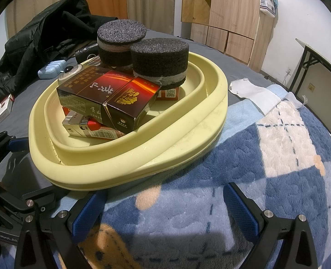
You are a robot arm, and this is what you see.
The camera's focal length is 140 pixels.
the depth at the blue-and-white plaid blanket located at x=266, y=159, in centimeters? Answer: 13.1 cm
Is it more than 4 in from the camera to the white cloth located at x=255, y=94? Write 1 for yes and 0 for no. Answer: 1
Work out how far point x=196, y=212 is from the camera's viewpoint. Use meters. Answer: 0.102 m
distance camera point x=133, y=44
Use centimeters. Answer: 15.9 cm
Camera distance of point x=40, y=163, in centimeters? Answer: 9.0 cm
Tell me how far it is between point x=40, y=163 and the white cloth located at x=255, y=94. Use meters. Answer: 0.297 m
